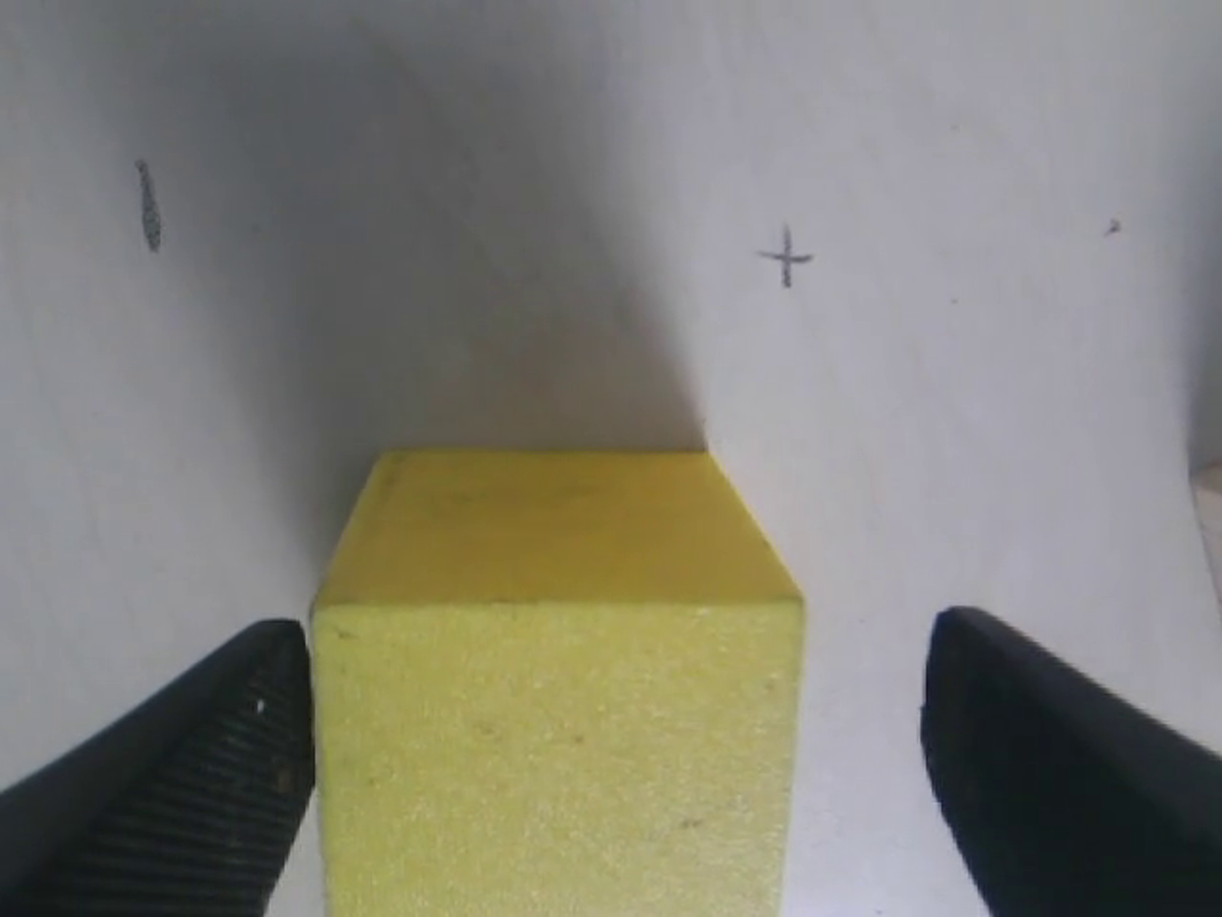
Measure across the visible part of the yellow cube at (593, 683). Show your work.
Physical size ≈ 5.9 cm
Edges: (314, 683), (799, 683)
Size in pixels = 799 - 314 = 485 px
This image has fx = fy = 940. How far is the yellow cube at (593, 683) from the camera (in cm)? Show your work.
Distance = focal length · physical size / size in pixels = 940 · 5.9 / 485 = 11.4 cm
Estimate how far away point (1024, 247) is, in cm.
17.0
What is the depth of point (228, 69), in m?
0.150
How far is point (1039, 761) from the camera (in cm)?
8.9
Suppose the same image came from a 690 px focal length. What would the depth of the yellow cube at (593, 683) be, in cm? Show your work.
Distance = focal length · physical size / size in pixels = 690 · 5.9 / 485 = 8.4 cm
